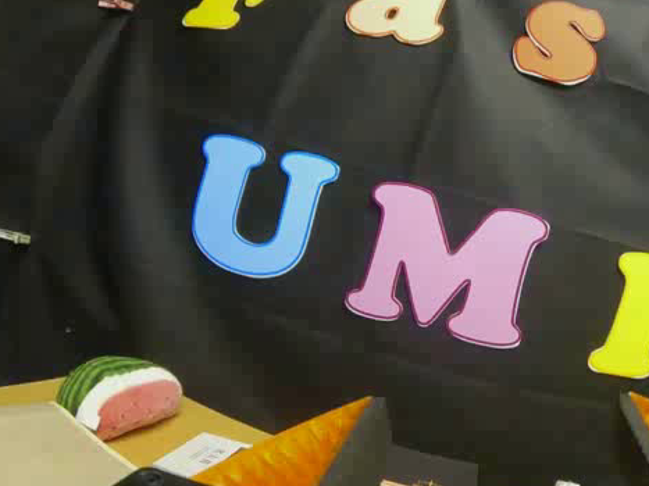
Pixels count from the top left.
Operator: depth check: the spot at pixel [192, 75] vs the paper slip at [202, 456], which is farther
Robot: The spot at pixel [192, 75].
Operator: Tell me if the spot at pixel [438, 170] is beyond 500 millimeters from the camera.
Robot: Yes.
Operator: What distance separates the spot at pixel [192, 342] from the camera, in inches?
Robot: 39.8 inches.
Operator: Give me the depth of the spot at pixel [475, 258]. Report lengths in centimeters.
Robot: 86.3 centimeters.
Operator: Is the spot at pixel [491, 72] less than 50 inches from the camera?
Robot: Yes.
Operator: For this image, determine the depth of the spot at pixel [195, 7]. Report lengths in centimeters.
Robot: 112.2 centimeters.
